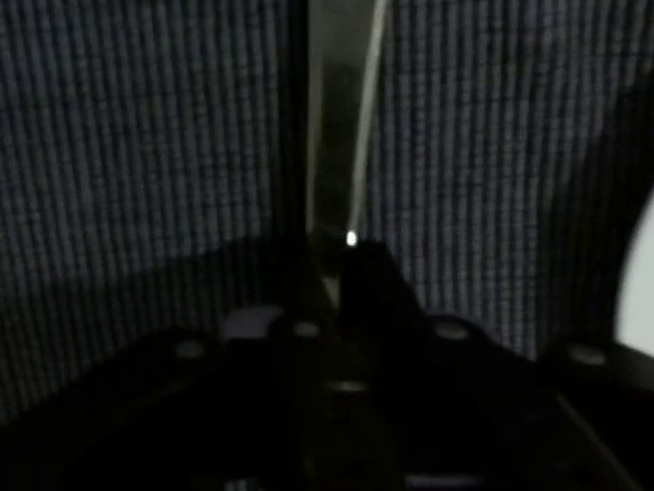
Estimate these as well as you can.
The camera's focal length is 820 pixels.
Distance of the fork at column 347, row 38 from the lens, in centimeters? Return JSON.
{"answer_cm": 15.2}
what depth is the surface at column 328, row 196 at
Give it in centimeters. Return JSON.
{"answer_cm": 16.5}
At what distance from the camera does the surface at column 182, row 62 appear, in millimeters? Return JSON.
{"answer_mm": 154}
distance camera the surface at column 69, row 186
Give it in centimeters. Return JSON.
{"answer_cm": 16.2}
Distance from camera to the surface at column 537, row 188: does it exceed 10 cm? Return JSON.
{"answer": true}
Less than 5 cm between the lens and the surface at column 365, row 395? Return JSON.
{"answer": false}
